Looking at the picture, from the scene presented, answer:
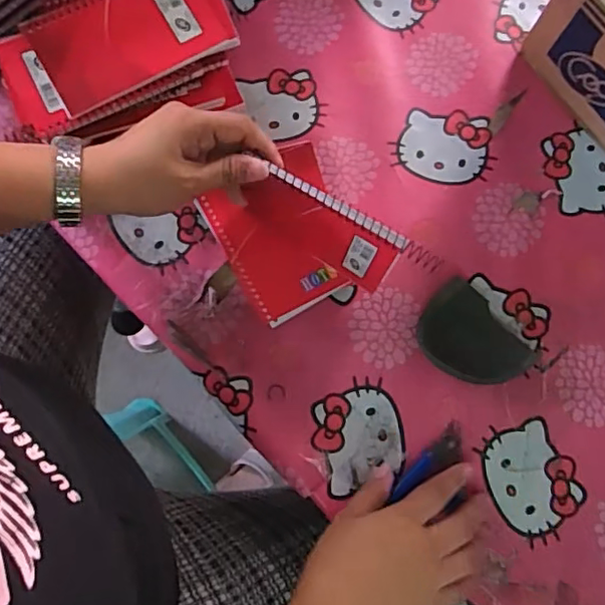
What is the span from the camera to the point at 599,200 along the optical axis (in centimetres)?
52.3

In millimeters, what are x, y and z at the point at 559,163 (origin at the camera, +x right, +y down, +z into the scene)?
(235, -127, 530)

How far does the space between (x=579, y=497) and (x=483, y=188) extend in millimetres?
269

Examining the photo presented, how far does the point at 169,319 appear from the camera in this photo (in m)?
0.474

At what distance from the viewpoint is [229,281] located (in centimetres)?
48.8

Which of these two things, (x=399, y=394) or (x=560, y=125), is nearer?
(x=399, y=394)

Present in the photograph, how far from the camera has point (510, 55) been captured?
547 mm

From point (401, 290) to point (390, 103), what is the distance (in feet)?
0.580

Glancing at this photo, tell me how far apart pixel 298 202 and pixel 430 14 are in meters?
0.276

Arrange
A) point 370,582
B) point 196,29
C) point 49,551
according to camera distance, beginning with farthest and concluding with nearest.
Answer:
point 196,29 > point 370,582 > point 49,551

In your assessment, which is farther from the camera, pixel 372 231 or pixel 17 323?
pixel 17 323

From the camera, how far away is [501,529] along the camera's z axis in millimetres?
455

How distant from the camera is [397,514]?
1.317 feet

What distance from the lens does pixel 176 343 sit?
1.533 ft

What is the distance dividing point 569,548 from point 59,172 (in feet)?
1.513

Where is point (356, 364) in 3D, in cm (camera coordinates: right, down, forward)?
(4.4, 5.1, 47.8)

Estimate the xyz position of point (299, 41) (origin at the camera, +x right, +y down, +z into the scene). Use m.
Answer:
(-0.003, -0.245, 0.543)

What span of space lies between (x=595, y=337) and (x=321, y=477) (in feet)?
0.850

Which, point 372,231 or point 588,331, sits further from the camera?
point 588,331

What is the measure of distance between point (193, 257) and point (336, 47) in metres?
0.244

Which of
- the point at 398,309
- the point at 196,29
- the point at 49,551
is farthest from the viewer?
the point at 398,309

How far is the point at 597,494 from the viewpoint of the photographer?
0.465 meters

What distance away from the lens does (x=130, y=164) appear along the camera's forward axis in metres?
0.380
